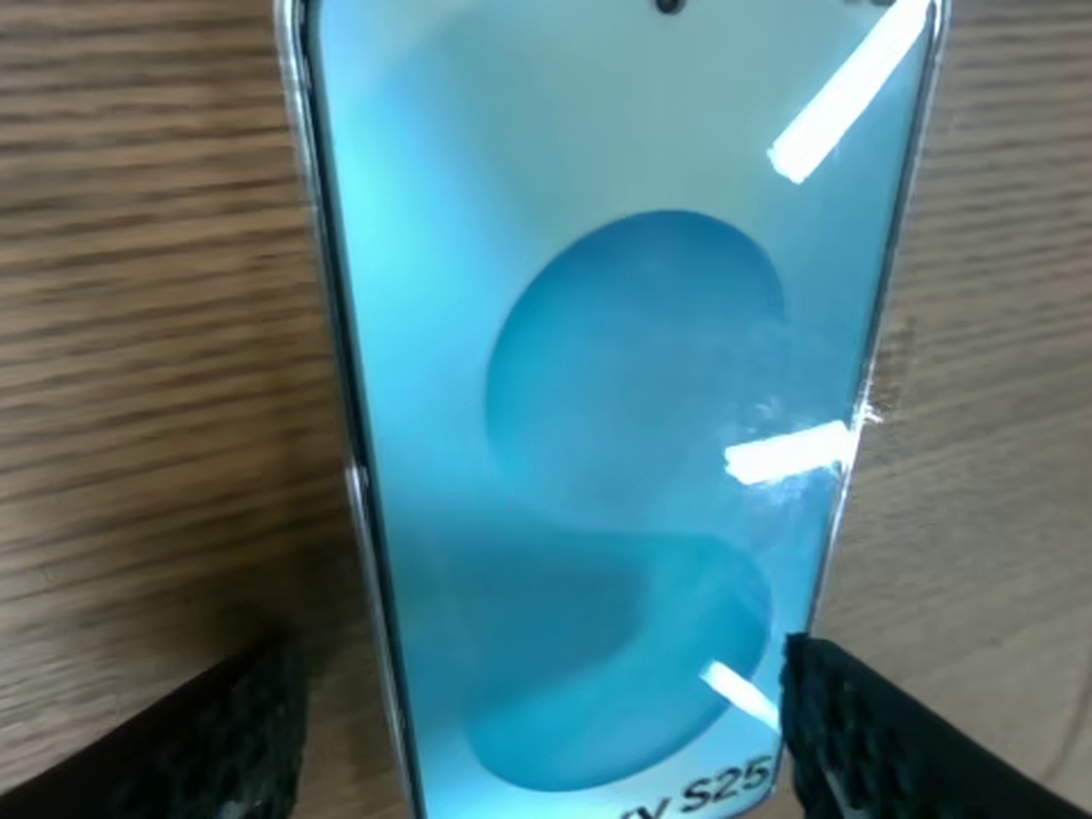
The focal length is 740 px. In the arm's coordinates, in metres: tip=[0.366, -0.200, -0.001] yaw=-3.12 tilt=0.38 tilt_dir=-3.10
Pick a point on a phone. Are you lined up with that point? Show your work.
Phone: at (610, 169)
Where the gripper would land: (524, 627)
Error right in the image ≈ 0.012 m
Error up in the image ≈ 0.061 m
Image right, in the arm's axes = (cos(yaw), sin(yaw)) = (cos(-3.12), sin(-3.12)) = (-1.000, -0.022)
Image up, in the arm's axes = (-sin(yaw), cos(yaw)) = (0.022, -1.000)
Move = error right × image right + error up × image up = 0.012 × (-1.000, -0.022) + 0.061 × (0.022, -1.000) = (-0.011, -0.061) m
New position = tip + move = (0.366, -0.200) + (-0.011, -0.061) = (0.355, -0.261) m
Length of the move = √((-0.011)² + (-0.061)²) = 0.062 m
Lined up (within 0.02 m)? 0.062 ≥ 0.02, so no
